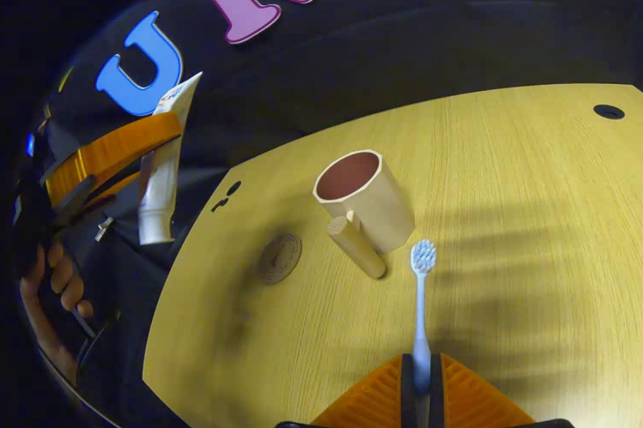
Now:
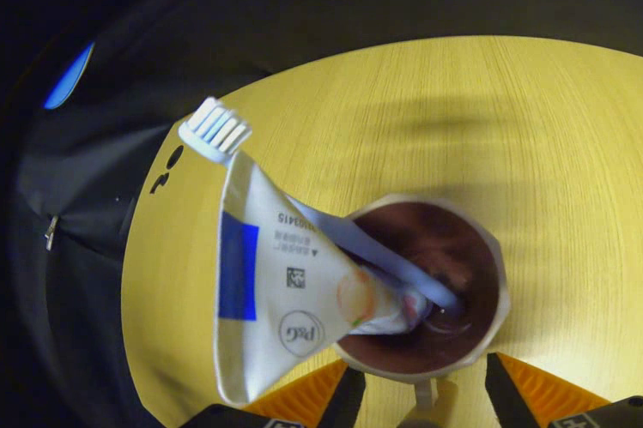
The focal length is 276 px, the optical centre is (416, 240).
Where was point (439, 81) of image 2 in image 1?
[404, 132]
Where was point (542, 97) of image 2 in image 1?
[461, 129]
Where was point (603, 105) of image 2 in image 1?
[503, 124]
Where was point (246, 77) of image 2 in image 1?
[287, 135]
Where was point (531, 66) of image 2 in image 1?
[461, 113]
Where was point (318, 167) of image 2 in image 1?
hidden
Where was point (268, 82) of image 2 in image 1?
[306, 140]
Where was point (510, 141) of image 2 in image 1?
[435, 155]
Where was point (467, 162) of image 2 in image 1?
[409, 168]
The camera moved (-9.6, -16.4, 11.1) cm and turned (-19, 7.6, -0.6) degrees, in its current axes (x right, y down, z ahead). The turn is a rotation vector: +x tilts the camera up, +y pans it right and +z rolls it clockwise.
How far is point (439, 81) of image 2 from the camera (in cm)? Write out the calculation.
Same point in image 1: (404, 132)
Lens distortion: too large to triangulate
Depth ≈ 24.1 cm
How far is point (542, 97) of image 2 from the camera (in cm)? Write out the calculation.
Same point in image 1: (461, 129)
Lens distortion: too large to triangulate
Depth ≈ 21.3 cm
